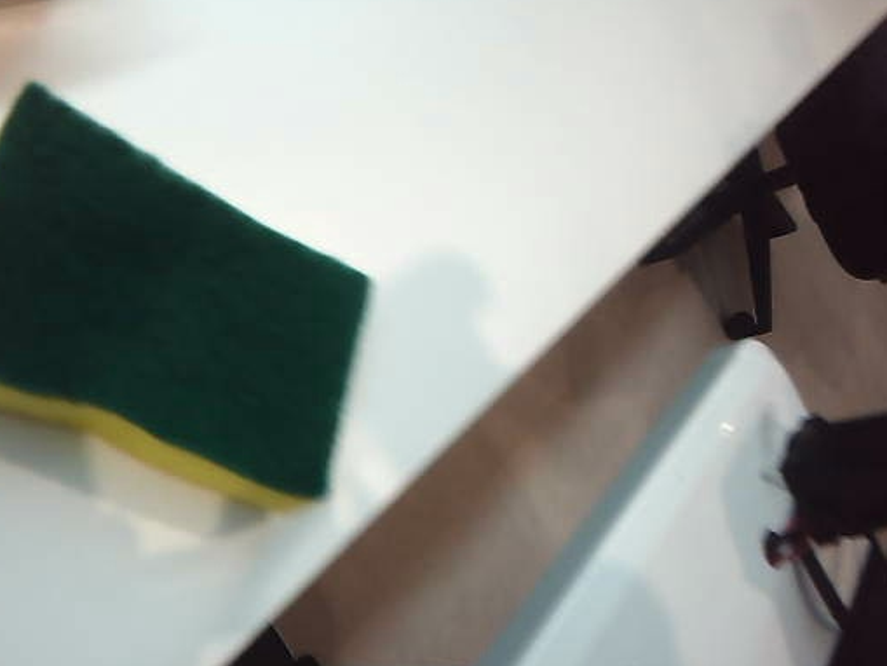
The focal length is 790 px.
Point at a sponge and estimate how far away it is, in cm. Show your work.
Pixel: (133, 307)
Opposite edges: (92, 438), (222, 201)
Size in the image = √((222 − 92)² + (438 − 201)²) = 270 px
Actual size ≈ 6.9 cm
Depth = focal length × actual size ÷ size in the image = 790 × 6.9 ÷ 270 = 20.2 cm
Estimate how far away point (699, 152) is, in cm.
44.1
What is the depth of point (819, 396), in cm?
215.0
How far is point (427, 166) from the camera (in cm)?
30.2
